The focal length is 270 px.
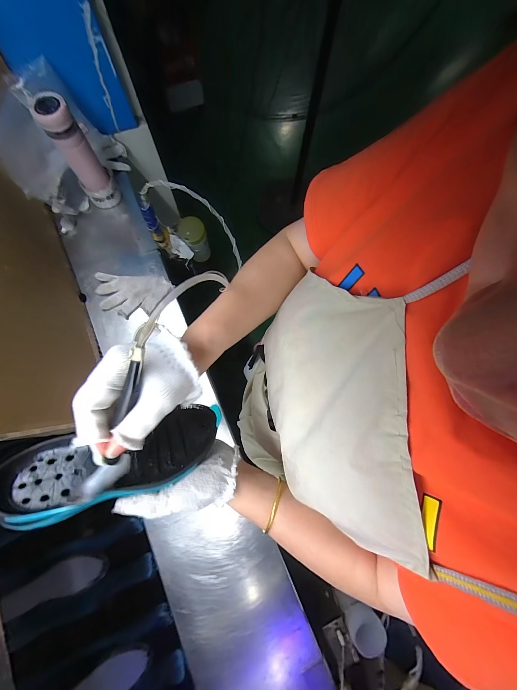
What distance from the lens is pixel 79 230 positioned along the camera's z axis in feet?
2.398

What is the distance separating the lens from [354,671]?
1.998 ft

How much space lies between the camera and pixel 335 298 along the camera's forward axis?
0.727 feet

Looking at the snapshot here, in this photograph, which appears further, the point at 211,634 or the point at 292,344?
the point at 211,634

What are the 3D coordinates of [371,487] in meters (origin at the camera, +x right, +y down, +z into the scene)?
(0.082, 0.103, 0.192)

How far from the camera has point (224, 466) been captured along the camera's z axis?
30.0 cm

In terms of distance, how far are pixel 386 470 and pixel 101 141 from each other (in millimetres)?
994

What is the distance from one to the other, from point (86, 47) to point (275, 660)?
1364 millimetres

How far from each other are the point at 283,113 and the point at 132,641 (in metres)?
2.072

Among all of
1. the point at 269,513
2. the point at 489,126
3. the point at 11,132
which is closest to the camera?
the point at 489,126

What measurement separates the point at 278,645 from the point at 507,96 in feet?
2.742

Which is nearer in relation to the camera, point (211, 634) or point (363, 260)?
point (363, 260)

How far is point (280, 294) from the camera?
12.69 inches

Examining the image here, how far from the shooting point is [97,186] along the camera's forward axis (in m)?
0.677

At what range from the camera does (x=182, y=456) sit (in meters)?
0.296

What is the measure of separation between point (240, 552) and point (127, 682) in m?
0.317

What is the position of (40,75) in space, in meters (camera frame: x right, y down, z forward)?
(-0.478, -0.589, 0.582)

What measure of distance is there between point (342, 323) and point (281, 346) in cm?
8.2

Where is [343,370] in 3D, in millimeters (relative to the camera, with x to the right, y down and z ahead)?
(69, 21, 215)

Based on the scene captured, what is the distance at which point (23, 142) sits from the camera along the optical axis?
615 millimetres

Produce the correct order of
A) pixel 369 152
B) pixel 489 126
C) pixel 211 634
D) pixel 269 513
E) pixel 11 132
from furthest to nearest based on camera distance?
pixel 11 132, pixel 211 634, pixel 269 513, pixel 369 152, pixel 489 126

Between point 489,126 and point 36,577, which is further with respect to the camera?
point 36,577

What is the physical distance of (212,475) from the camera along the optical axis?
0.943ft
